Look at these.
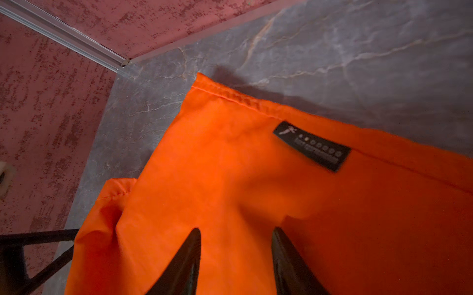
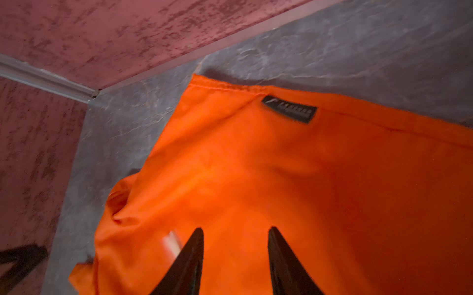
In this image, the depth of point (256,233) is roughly 133 millimeters.
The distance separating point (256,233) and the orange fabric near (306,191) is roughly 52 millimeters.
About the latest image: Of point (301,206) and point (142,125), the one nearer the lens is point (301,206).
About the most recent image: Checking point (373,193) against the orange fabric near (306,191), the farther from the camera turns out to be the orange fabric near (306,191).
